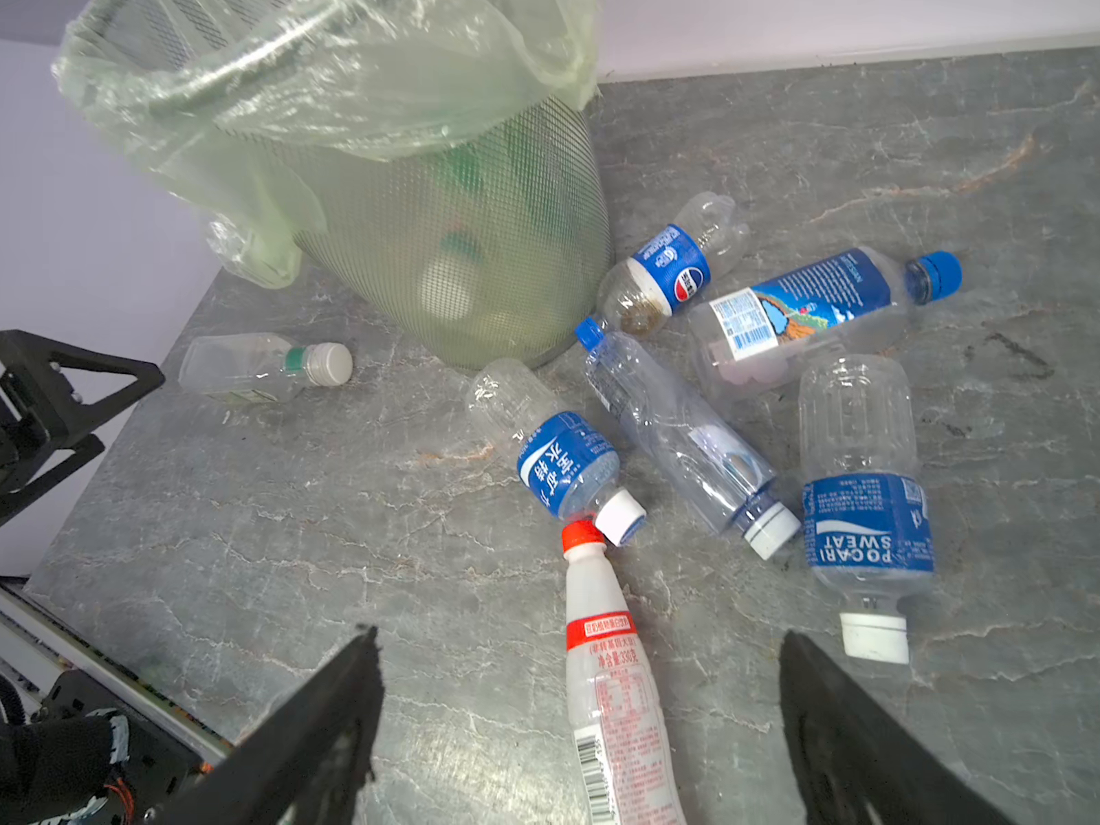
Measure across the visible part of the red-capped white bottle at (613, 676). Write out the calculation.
Physical size ~ 4.9 cm
Edges: (567, 686), (649, 669)
Size in the image = sqrt((649 - 567)**2 + (686 - 669)**2) = 84 px
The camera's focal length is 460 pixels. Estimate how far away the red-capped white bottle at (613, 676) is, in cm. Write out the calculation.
Distance from the camera = focal length * physical size / size in the image = 460 * 4.9 / 84 = 26.8 cm
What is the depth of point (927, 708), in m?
0.261
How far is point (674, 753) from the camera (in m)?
0.286
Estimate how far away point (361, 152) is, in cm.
19.5
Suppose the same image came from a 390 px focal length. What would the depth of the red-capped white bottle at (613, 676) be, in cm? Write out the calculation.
Distance from the camera = focal length * physical size / size in the image = 390 * 4.9 / 84 = 22.8 cm
